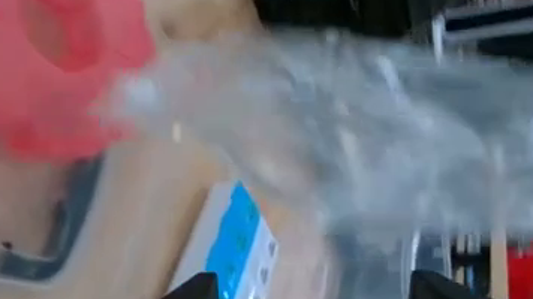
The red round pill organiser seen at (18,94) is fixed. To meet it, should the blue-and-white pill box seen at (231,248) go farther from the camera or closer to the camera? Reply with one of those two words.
closer

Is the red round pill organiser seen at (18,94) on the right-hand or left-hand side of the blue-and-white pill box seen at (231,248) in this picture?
left

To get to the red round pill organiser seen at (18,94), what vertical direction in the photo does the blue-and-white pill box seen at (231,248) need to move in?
up

